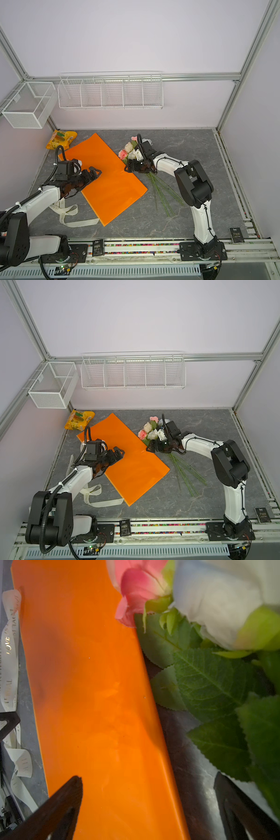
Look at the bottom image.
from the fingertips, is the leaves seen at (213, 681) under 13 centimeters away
yes
